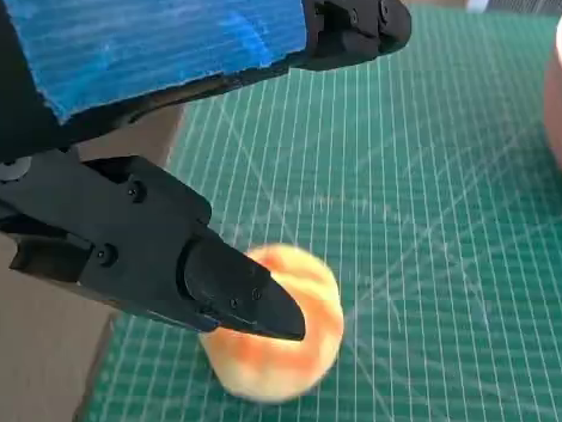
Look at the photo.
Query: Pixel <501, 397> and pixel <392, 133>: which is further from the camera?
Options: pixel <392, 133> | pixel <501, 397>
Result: pixel <392, 133>
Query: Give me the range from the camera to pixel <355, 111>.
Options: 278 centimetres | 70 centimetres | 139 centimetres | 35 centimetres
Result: 35 centimetres
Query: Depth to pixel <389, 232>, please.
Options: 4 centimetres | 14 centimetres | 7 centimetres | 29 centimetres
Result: 29 centimetres
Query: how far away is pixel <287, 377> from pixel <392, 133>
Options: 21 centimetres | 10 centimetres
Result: 21 centimetres
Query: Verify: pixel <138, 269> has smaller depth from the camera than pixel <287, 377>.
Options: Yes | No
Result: Yes
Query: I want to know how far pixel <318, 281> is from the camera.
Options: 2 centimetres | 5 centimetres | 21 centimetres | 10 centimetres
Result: 21 centimetres
